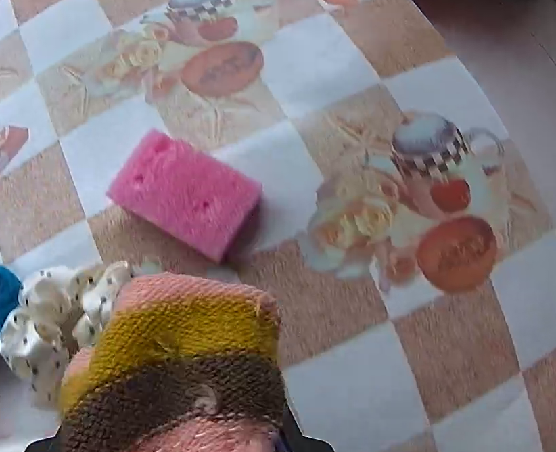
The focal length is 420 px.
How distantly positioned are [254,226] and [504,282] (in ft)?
0.494

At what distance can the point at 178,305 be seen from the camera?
3.66 inches

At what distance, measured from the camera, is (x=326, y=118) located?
0.242m

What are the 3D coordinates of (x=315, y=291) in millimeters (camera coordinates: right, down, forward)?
(20, 34, 220)

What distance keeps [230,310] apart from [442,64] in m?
0.236

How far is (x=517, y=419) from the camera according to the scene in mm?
201

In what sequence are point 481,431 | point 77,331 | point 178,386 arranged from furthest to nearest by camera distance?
point 481,431
point 77,331
point 178,386

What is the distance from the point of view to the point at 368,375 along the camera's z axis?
0.210 metres

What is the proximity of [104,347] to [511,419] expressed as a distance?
0.758 feet

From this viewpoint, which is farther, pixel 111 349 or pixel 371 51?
pixel 371 51

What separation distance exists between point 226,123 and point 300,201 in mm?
64

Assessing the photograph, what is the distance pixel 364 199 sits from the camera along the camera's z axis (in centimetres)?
23.1

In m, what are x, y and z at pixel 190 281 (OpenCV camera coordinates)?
(-0.021, 0.013, 0.099)

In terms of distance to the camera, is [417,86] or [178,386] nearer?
[178,386]

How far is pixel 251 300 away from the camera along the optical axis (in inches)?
3.95

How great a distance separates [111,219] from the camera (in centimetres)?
22.9

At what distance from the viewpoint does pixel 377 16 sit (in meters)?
0.259

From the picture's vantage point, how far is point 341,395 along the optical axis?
8.18 inches

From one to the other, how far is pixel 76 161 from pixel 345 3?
0.212 metres

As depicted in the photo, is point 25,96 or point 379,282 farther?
point 25,96

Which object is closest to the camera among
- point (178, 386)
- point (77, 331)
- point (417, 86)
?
point (178, 386)

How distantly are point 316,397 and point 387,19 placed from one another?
0.244 m

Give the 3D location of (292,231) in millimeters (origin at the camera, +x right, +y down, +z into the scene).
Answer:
(8, 3, 227)
